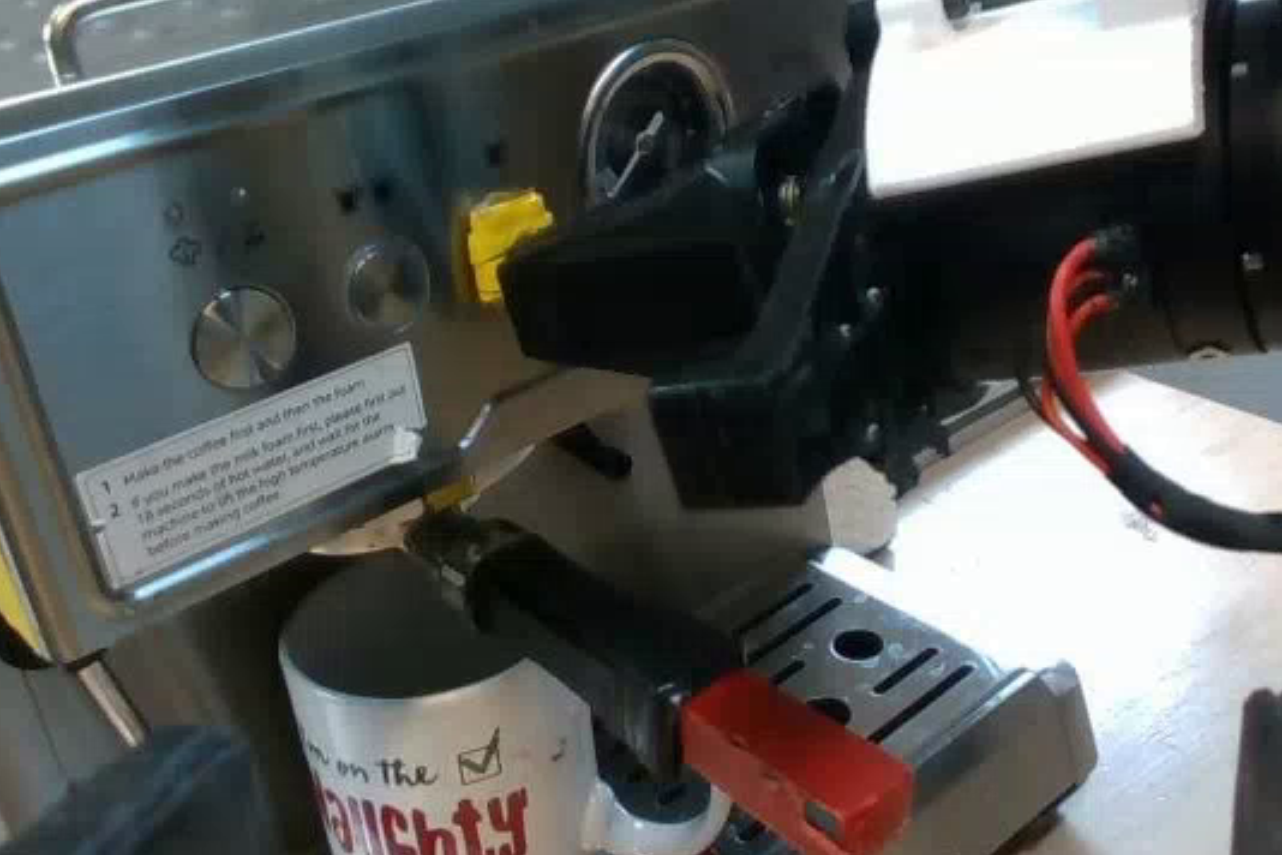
The width of the round knob at 246,330 is 0.019 metres.
By my estimate, the espresso machine is 0.261 metres from the camera.
